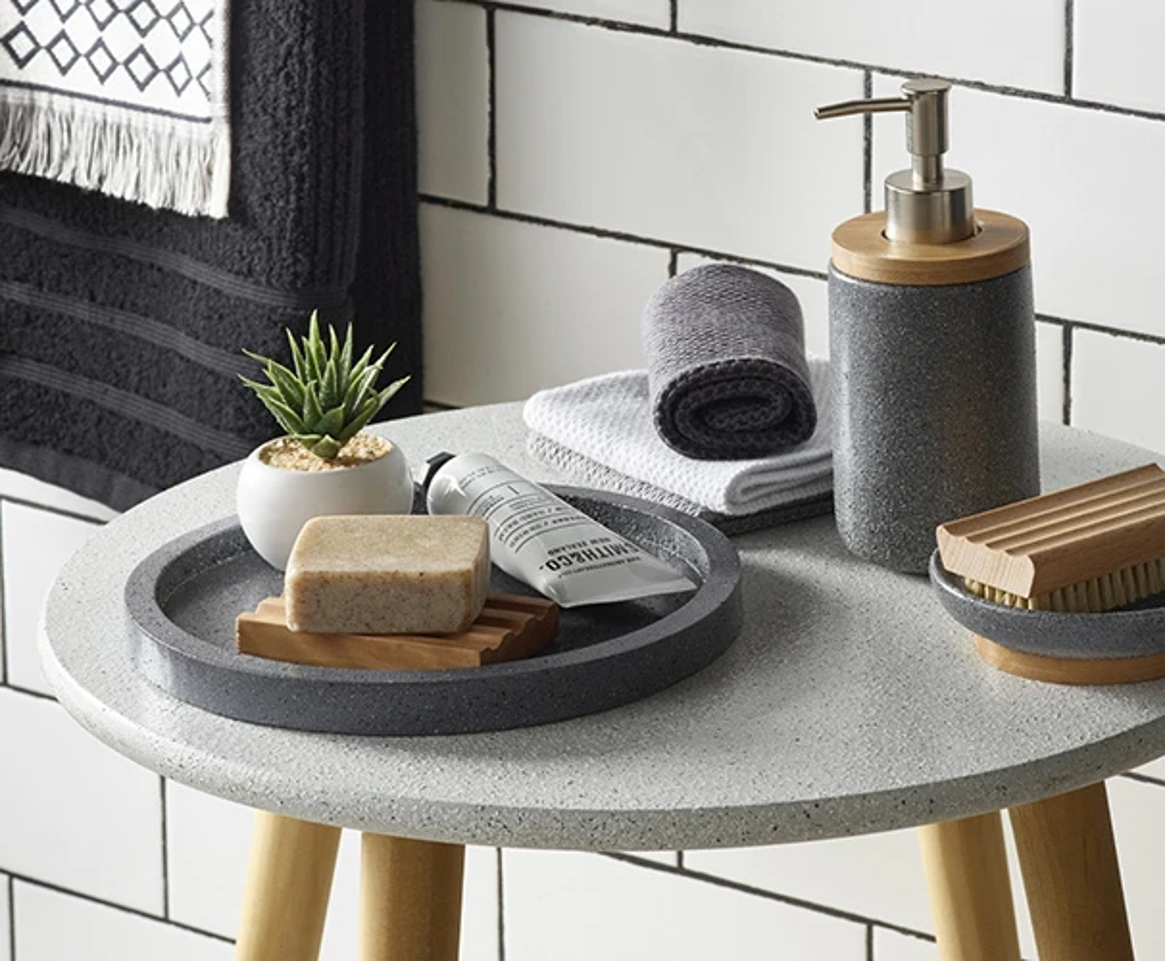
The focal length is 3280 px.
### The soap dispenser at x=929, y=348 further away than the point at x=400, y=43?
No.

### The grey oval dish at x=431, y=700 further away than the folded white towel at x=654, y=466?
No.

### In this photo, does the point at x=223, y=592 lie less than 8 feet from the point the shot was taken from?
Yes.

### What is the distance between the camera and the tube of lotion at x=546, y=535?
4.3 feet.

### Tell me the distance from the viewpoint to the wooden soap dish at x=404, y=652.
4.0 feet.

### How far off is the grey oval dish at x=431, y=700 from the tube of lotion at x=546, y=535?
0.4 feet.

### What's the distance from my viewpoint to the rolled grey towel at x=727, y=364?
4.5 feet.

